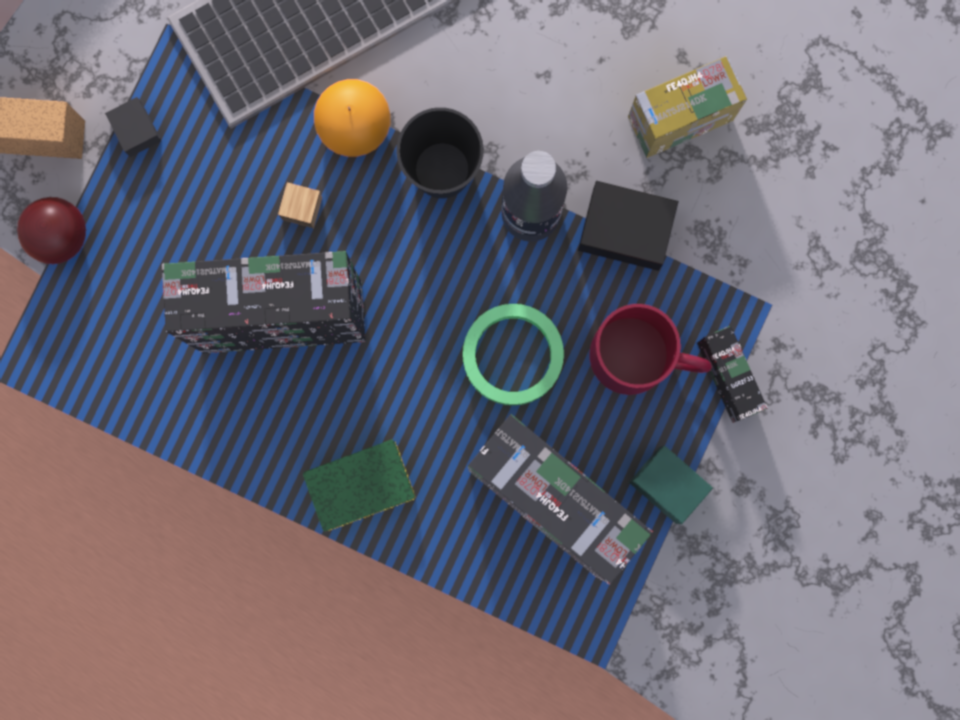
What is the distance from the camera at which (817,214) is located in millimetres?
1773

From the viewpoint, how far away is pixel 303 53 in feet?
5.814

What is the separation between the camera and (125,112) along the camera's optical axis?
1753 millimetres

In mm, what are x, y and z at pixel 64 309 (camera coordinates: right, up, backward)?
(-418, 51, -1764)

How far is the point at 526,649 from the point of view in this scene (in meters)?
2.363

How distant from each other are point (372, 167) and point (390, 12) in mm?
158

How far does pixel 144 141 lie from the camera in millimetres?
1750

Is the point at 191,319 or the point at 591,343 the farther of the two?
the point at 591,343

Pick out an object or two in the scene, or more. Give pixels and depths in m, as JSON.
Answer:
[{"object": "block", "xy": [133, 127], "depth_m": 1.751}, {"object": "box", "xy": [628, 225], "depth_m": 1.725}]

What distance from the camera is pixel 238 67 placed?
1.770 m

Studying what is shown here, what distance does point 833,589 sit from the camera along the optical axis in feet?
5.708

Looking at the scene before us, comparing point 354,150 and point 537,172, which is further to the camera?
point 354,150

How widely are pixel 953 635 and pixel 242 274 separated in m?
0.784

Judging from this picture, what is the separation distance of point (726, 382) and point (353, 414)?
1.217 feet

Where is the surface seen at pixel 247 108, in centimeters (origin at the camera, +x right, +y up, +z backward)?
(-23.4, 25.3, -176.7)

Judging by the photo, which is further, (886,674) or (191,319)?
(886,674)

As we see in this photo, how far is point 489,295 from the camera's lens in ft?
5.791

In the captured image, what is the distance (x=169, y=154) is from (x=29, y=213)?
15.6 cm
